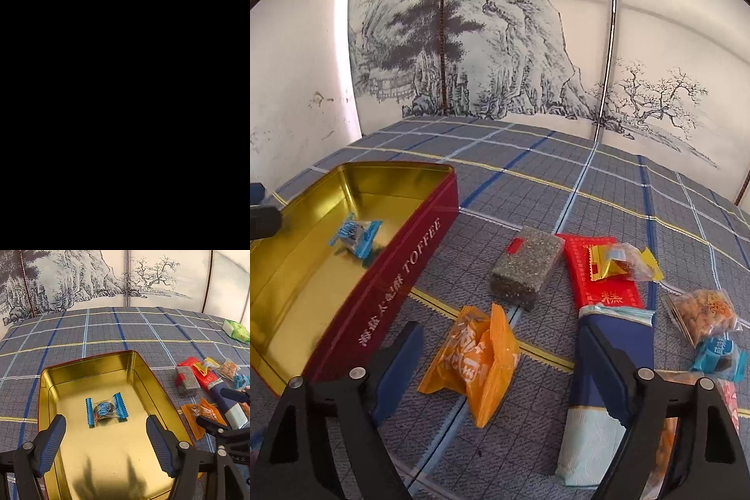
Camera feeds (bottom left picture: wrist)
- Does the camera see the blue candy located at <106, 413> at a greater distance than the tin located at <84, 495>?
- yes
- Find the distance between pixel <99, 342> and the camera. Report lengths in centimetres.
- Roughly 36.2 centimetres.
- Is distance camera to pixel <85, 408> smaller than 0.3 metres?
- yes
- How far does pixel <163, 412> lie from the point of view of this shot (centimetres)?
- About 20.9 centimetres from the camera.
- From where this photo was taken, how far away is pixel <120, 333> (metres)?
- Maybe 0.403 metres.
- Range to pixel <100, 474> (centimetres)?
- It's roughly 15.5 centimetres from the lens.
